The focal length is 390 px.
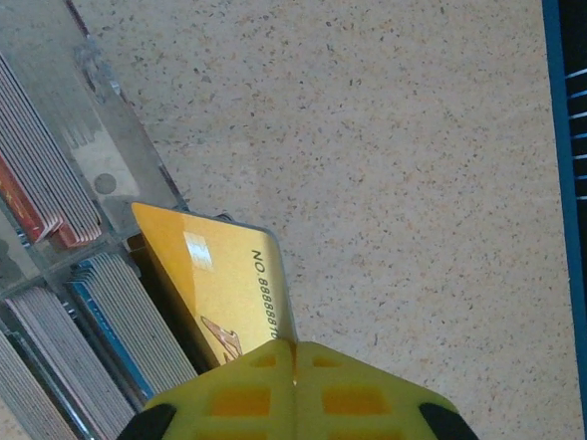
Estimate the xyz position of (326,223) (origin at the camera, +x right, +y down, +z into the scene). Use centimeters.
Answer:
(2.1, 0.2, 24.7)

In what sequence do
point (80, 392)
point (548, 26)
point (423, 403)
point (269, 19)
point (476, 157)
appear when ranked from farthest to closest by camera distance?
point (548, 26)
point (476, 157)
point (269, 19)
point (80, 392)
point (423, 403)

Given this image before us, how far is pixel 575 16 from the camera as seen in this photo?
1.131 feet

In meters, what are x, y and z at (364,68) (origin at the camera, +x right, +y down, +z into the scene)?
(0.047, -0.101, 0.259)

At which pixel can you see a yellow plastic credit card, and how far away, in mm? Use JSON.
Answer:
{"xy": [216, 278], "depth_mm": 104}

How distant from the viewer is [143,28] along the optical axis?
0.671ft

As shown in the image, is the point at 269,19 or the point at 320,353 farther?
the point at 269,19

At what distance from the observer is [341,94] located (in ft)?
0.826

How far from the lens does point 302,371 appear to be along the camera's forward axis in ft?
0.243

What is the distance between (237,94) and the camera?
0.738 ft

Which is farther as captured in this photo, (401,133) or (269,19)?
(401,133)

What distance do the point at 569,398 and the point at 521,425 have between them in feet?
0.202

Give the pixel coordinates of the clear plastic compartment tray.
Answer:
(119, 163)

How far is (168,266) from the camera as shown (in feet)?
0.401

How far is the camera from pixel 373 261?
261 millimetres

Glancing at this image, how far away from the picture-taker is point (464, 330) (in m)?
0.292

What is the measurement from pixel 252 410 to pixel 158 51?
0.645 ft

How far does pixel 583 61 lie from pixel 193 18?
33.8 centimetres

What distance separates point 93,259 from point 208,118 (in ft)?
0.422
